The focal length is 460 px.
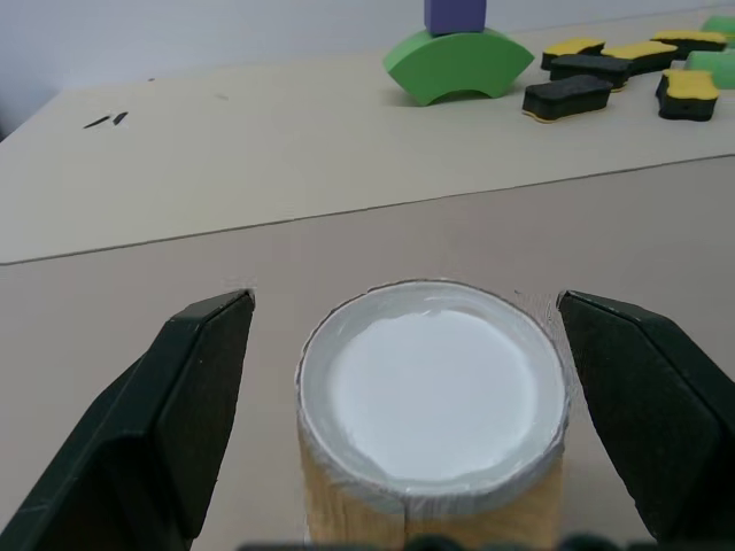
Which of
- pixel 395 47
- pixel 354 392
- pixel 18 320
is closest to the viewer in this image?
pixel 354 392

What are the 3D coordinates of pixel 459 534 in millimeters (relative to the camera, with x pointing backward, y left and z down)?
(-69, -14, 40)

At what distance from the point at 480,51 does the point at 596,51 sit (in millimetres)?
167

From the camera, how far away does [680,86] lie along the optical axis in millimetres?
353

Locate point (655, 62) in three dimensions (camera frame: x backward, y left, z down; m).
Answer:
(-0.434, -0.280, -0.206)

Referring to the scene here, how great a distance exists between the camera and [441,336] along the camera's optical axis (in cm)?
9.0

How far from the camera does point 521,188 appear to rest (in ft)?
0.95

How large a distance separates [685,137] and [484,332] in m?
0.34

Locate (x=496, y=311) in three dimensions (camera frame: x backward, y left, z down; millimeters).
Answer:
(-95, -27, 8)

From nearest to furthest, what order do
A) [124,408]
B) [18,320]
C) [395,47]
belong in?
1. [124,408]
2. [18,320]
3. [395,47]

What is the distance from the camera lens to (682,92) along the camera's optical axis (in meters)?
0.34

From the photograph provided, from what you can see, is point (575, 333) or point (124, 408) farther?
point (575, 333)

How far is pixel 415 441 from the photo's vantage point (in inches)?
2.90

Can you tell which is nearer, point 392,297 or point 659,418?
point 659,418

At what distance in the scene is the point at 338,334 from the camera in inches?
3.53

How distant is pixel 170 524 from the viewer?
66mm

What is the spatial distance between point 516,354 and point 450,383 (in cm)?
1.4

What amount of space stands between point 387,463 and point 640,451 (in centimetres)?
4.1

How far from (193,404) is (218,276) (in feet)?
0.61

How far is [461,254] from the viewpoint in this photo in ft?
0.79

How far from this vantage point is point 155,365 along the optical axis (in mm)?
66

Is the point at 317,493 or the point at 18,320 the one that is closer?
the point at 317,493
